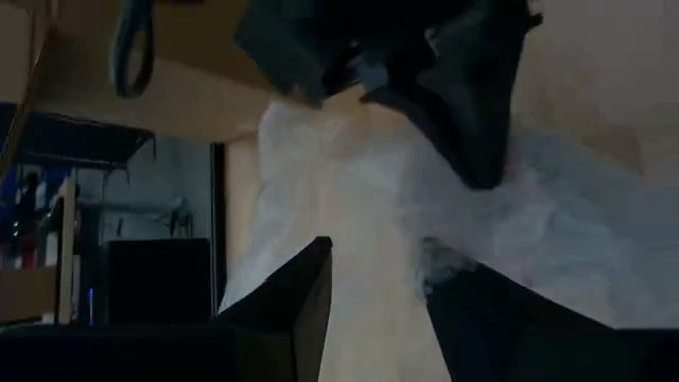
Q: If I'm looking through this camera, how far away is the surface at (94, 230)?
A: 3016 mm
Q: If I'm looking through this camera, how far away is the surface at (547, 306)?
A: 64 mm
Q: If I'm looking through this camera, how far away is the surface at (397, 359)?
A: 347 mm
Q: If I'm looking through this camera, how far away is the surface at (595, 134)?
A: 245 mm
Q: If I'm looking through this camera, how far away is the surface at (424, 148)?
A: 341 mm
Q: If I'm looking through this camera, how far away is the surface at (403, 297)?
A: 348 mm
